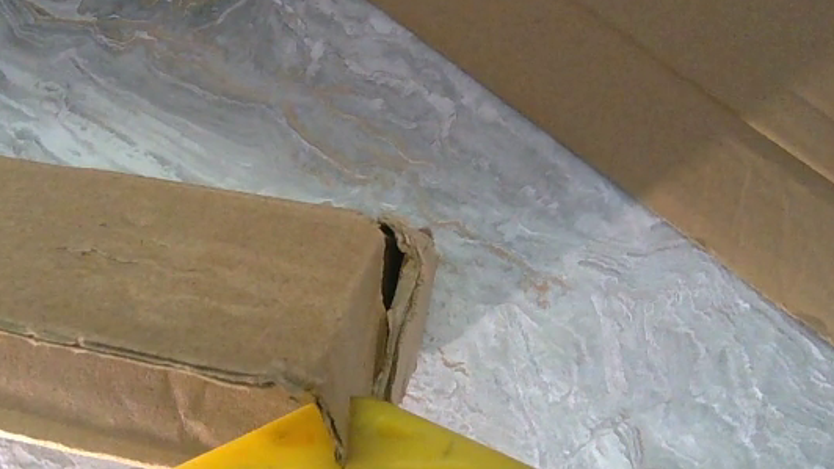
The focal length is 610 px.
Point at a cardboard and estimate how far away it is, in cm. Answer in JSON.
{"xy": [132, 319], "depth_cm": 8.6}
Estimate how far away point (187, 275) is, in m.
0.094
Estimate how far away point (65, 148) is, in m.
0.295
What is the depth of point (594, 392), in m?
0.246
